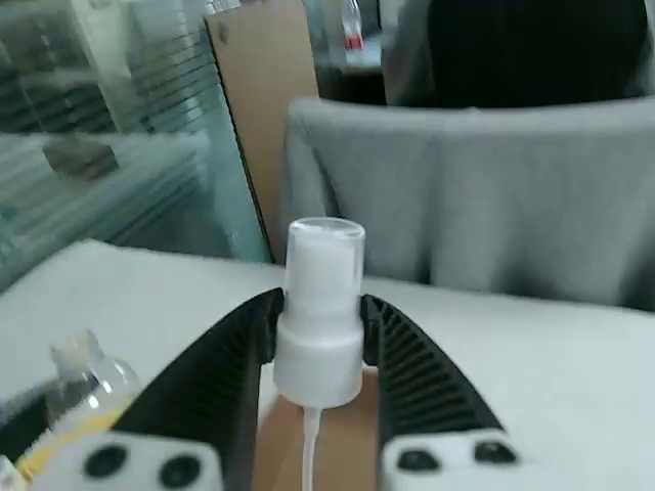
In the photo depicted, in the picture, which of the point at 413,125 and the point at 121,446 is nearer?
the point at 121,446

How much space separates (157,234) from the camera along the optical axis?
37.79 inches

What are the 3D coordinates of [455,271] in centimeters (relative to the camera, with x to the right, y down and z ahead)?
(13.5, 3.0, 53.2)

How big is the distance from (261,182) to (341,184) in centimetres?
65.0

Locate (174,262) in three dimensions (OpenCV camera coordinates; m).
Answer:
(-0.247, 0.025, 0.698)

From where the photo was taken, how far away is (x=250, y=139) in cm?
110.8

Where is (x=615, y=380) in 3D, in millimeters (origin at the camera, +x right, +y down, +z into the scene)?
(247, 120, 412)

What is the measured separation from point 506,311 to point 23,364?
565 mm

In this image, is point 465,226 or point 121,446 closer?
point 121,446

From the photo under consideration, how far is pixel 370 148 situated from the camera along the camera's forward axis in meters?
0.503

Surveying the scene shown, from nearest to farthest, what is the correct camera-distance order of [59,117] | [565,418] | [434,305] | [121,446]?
[121,446], [565,418], [434,305], [59,117]

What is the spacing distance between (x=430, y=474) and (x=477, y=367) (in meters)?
0.403

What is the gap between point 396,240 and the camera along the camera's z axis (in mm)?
555

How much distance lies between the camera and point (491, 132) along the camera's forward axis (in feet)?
1.439

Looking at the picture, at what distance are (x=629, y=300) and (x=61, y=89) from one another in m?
0.873

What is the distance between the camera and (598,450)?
362mm

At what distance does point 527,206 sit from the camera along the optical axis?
1.540ft

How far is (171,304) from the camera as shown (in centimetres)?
60.8

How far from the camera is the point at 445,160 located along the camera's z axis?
47.1 cm

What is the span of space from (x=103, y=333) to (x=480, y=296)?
461 millimetres

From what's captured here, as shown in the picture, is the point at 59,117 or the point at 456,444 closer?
the point at 456,444

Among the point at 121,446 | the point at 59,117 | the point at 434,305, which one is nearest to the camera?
the point at 121,446

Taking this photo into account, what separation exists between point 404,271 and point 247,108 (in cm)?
68.8
